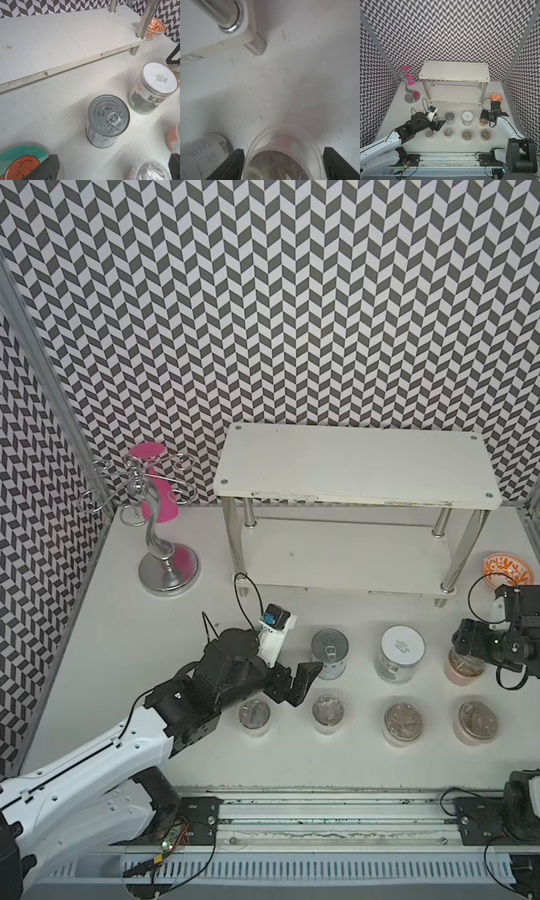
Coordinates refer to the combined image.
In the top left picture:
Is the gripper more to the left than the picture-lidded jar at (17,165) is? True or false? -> False.
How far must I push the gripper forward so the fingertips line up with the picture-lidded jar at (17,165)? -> The picture-lidded jar at (17,165) is 2.1cm ahead.
